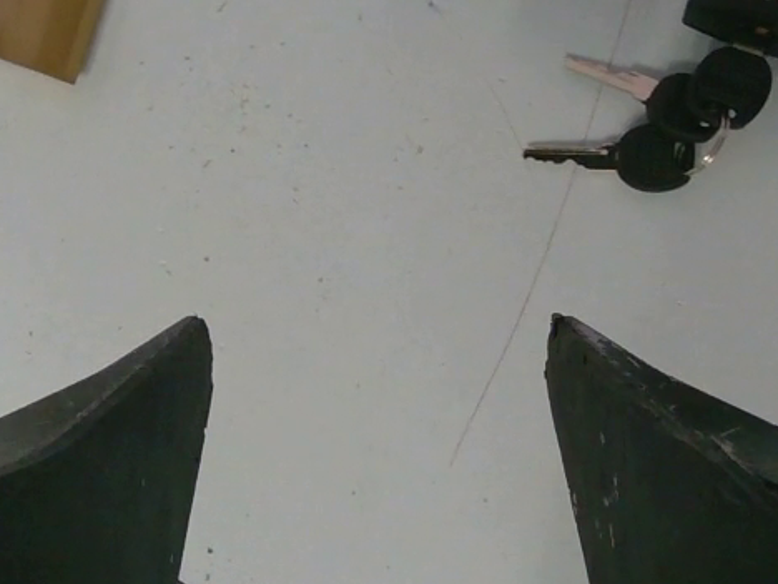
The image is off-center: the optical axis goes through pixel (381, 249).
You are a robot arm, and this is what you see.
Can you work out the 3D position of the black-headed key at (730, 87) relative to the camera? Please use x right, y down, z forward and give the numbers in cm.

(10.4, -4.8, 21.2)

